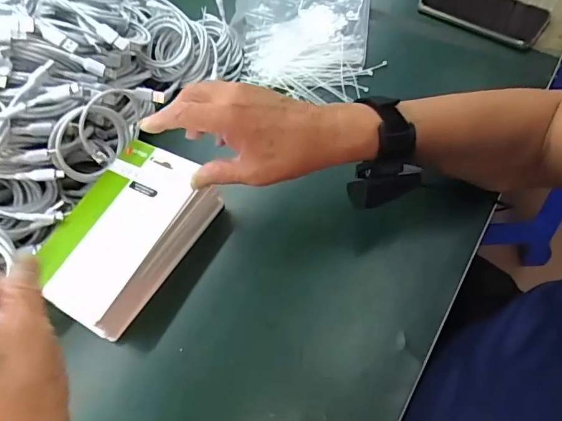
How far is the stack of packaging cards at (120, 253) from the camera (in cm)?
46.8
